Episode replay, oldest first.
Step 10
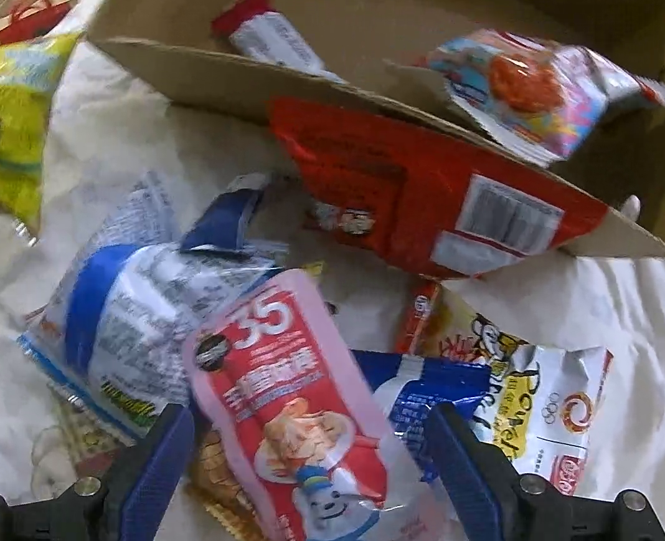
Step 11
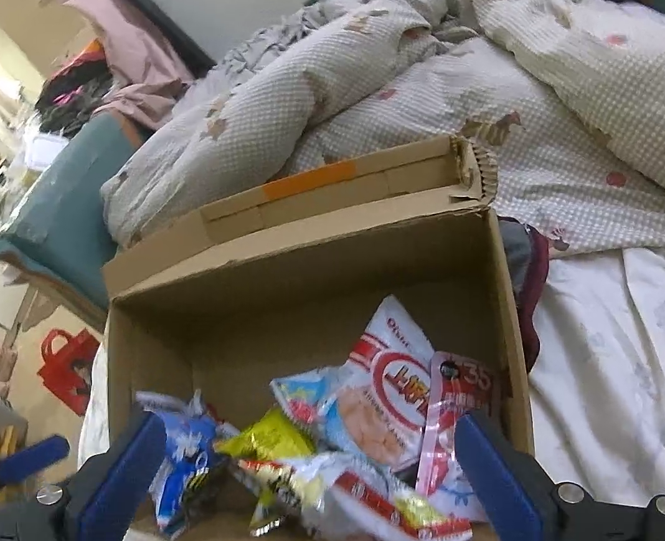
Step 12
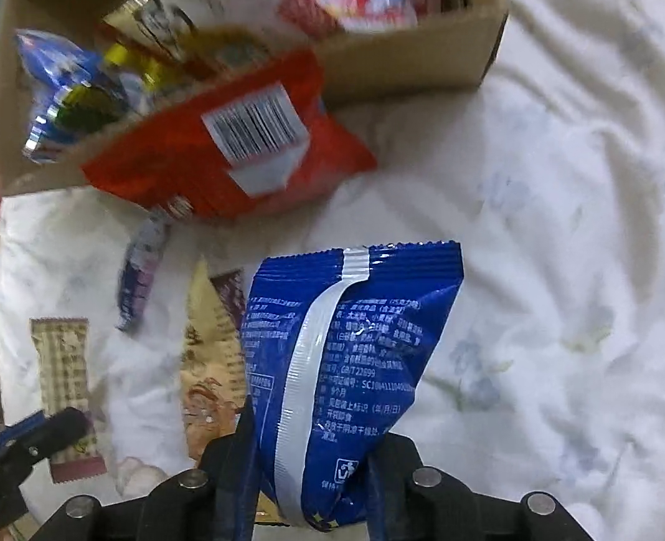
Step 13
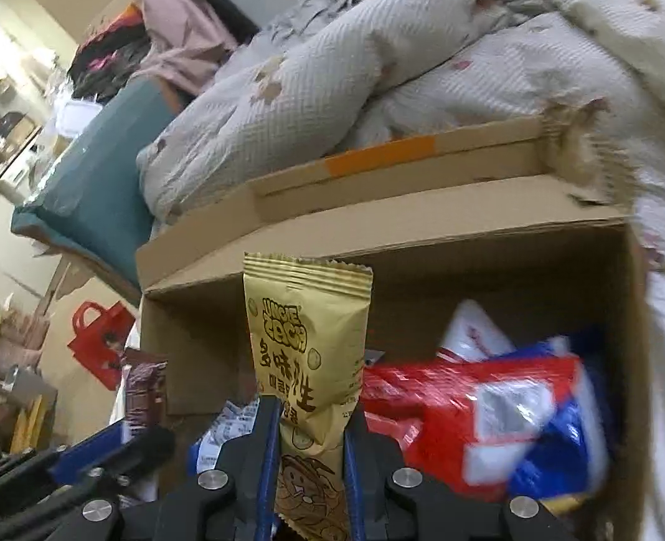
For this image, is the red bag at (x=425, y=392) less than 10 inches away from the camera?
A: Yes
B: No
A
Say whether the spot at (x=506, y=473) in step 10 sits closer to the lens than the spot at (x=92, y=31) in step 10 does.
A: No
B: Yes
B
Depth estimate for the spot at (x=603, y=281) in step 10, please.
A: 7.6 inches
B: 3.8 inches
A
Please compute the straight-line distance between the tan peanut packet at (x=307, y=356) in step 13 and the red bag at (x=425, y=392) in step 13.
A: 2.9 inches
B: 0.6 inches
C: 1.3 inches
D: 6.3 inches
A
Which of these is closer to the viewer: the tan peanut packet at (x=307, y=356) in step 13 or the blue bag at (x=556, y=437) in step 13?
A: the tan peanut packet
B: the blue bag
A
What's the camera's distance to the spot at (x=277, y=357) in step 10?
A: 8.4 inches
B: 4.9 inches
B
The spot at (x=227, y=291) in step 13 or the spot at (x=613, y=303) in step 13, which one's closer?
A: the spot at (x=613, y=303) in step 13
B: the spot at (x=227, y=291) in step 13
A
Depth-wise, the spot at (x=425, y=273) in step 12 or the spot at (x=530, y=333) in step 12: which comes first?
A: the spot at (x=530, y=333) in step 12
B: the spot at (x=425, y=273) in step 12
B
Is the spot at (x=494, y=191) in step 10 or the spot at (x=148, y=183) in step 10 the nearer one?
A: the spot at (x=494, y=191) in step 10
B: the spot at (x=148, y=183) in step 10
A
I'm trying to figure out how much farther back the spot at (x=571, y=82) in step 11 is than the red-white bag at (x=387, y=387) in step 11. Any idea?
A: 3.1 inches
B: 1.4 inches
A
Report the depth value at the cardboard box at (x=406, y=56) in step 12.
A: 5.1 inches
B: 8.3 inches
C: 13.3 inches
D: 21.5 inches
A
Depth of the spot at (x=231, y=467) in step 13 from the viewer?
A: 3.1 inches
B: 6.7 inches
A
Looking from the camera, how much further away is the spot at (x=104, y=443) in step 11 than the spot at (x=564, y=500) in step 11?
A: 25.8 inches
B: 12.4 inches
B
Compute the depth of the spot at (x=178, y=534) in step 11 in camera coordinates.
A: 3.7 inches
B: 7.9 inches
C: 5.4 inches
B
